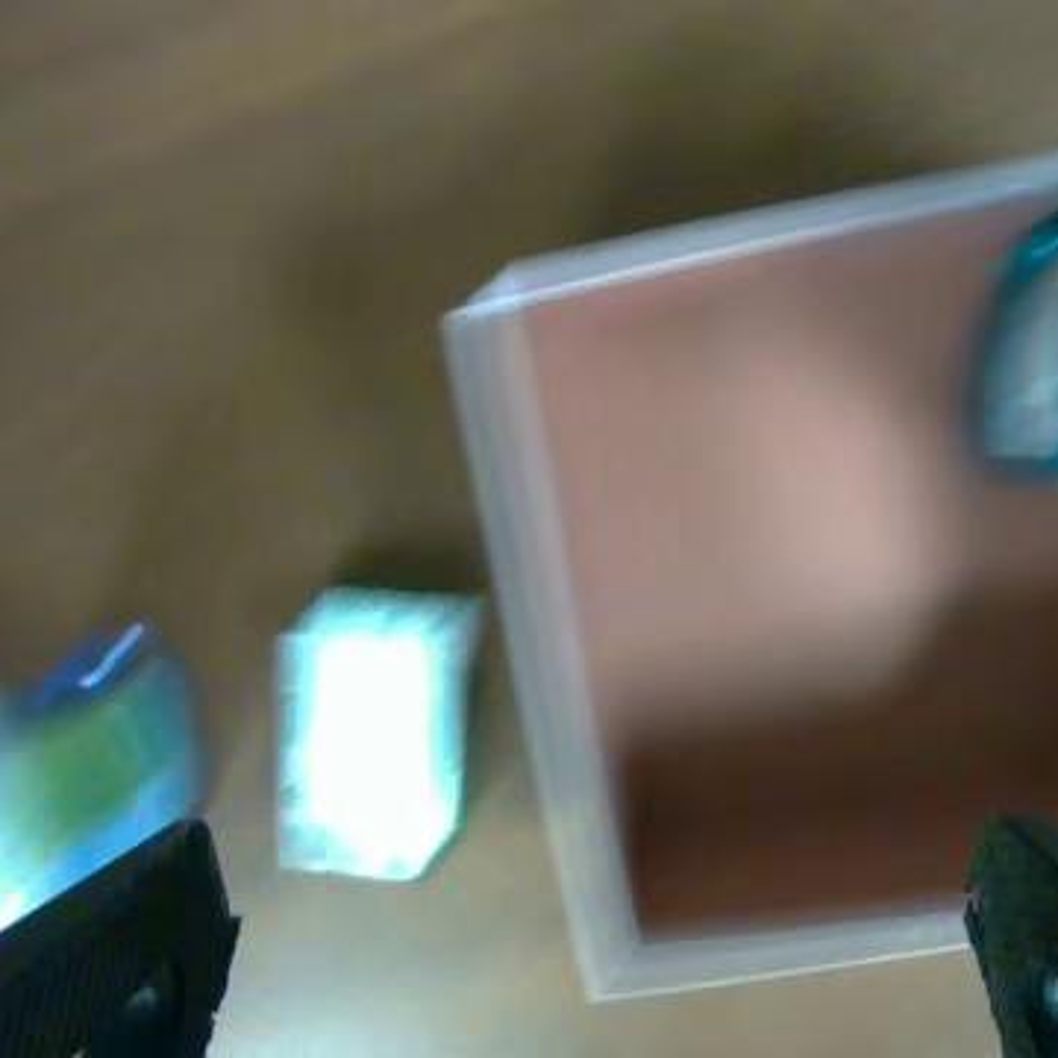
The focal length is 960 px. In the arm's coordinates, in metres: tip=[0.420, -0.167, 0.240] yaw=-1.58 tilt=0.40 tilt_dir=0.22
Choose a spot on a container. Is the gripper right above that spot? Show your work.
Container: pixel (865, 645)
Spot straight below the gripper: (676, 579)
Offset right in the picture ≈ 0.066 m
Offset up in the picture ≈ -0.022 m
Picture right, in the arm's axes = (cos(yaw), sin(yaw)) = (cos(-1.58), sin(-1.58)) = (-0.009, -1.000)
Picture up, in the arm's axes = (-sin(yaw), cos(yaw)) = (1.000, -0.009)
Move = offset right × picture right + offset up × picture up = 0.066 × (-0.009, -1.000) + (-0.022) × (1.000, -0.009) = (-0.023, -0.066) m
New position = tip + move = (0.420, -0.167) + (-0.023, -0.066) = (0.397, -0.233) m
Length of the move = √((-0.023)² + (-0.066)²) = 0.070 m
Lined up (within 0.02 m)? 0.070 ≥ 0.02, so no
